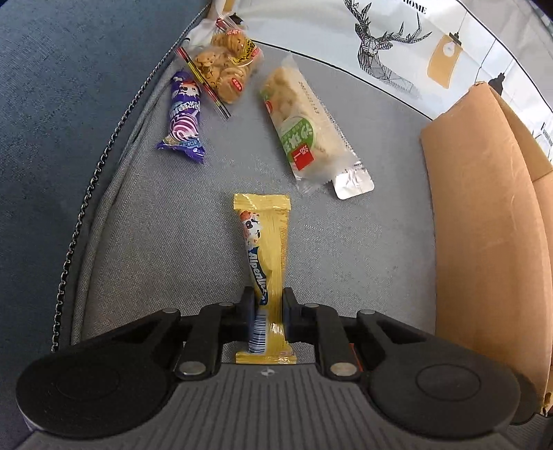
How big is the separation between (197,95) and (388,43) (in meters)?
0.361

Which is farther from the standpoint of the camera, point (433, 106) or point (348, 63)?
point (433, 106)

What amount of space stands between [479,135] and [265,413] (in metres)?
0.299

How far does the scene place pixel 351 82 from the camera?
0.288 m

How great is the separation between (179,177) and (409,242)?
8.61 inches

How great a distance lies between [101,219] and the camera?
0.495 ft

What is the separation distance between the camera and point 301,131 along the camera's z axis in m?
0.191

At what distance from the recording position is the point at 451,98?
365 mm

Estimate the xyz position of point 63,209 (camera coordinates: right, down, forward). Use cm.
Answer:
(-11.1, -1.2, 10.5)

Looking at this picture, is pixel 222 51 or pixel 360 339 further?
pixel 222 51

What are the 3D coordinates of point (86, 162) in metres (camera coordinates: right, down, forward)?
(-0.109, -0.042, 0.122)

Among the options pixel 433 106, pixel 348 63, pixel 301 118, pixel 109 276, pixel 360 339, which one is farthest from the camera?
pixel 433 106

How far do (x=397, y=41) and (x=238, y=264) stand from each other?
1.501ft

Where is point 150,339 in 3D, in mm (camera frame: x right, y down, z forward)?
(-38, 34, 70)

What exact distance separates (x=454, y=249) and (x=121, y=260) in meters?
0.293

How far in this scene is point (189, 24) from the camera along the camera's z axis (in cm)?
21.4

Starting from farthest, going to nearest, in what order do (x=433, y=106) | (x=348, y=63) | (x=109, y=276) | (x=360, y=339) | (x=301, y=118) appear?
(x=433, y=106), (x=348, y=63), (x=301, y=118), (x=109, y=276), (x=360, y=339)

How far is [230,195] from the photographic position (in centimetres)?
19.4

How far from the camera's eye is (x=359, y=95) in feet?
0.929

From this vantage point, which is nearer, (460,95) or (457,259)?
(457,259)

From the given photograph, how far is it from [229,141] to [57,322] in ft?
0.620

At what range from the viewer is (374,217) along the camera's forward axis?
0.225 meters

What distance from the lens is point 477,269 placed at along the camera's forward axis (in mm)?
175
